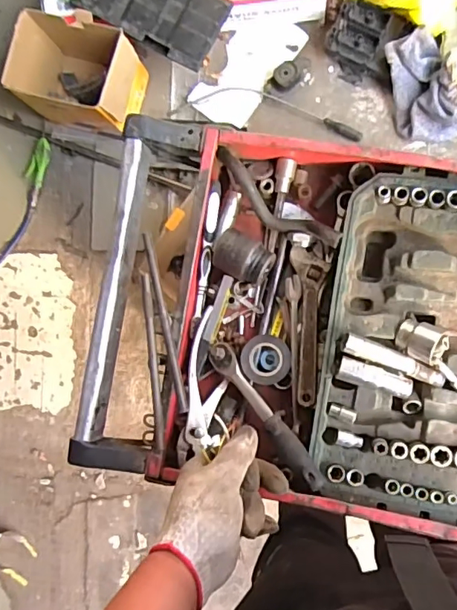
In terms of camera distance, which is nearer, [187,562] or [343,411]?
[187,562]

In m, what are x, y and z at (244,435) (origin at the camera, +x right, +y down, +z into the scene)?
(0.015, 0.124, 0.478)

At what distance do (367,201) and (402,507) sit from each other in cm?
32.7

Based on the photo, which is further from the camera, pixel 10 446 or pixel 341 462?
pixel 10 446

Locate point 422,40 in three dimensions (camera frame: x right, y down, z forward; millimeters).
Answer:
(445, -601, 1201)

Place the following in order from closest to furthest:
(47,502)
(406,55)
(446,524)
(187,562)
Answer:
(187,562)
(446,524)
(406,55)
(47,502)

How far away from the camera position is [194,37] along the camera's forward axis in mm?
1257

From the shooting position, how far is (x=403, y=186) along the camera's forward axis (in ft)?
1.793

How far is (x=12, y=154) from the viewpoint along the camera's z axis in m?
1.460

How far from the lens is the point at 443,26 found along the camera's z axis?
3.979 feet

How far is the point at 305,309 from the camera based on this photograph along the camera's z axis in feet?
1.933

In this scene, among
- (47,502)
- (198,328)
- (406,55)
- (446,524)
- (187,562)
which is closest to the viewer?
(187,562)

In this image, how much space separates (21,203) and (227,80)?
0.644 m

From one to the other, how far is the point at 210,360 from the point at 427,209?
0.957 feet

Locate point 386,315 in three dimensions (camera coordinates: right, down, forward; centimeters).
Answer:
(17.0, 1.2, 54.7)

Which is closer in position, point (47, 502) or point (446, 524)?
point (446, 524)

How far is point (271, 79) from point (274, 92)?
30 millimetres

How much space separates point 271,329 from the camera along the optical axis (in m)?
0.602

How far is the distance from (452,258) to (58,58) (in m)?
1.238

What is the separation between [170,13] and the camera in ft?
4.168

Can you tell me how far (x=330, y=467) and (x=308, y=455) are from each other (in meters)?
0.028

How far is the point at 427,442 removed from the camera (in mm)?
522

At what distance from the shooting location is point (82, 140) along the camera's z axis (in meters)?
1.440
